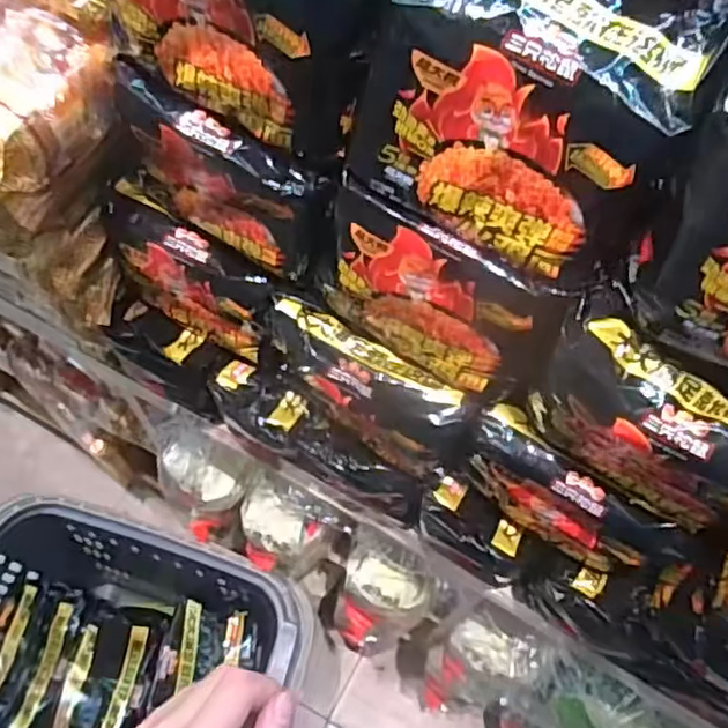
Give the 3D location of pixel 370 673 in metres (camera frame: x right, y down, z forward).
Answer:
(0.014, 0.597, 1.401)

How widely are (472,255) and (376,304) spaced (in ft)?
0.341

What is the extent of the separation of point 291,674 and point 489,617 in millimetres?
328

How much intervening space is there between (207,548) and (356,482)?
44.3cm

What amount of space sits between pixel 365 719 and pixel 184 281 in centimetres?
104.0

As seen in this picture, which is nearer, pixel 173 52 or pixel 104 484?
pixel 173 52

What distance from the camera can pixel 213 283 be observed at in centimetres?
66.6

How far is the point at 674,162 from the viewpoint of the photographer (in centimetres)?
39.8

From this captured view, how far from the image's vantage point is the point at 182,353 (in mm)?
745

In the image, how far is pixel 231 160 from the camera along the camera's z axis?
0.538m

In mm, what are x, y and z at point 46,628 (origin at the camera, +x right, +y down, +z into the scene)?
(-501, 416, 1154)

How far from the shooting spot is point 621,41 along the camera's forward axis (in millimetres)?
399

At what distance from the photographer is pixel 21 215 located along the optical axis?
57.8 cm

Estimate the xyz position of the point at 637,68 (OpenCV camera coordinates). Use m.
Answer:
(0.158, -0.171, 0.399)

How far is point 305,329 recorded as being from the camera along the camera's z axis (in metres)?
0.628

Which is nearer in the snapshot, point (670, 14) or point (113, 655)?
point (670, 14)

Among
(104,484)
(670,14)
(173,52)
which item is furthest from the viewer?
(104,484)

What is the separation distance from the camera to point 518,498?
629mm

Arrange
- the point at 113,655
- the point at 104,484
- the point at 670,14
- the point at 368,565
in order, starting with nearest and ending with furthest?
the point at 670,14
the point at 368,565
the point at 113,655
the point at 104,484

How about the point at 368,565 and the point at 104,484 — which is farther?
the point at 104,484

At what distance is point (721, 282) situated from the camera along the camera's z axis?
0.405 meters

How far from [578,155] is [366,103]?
0.147 meters

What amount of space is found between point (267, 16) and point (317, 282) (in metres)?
0.228
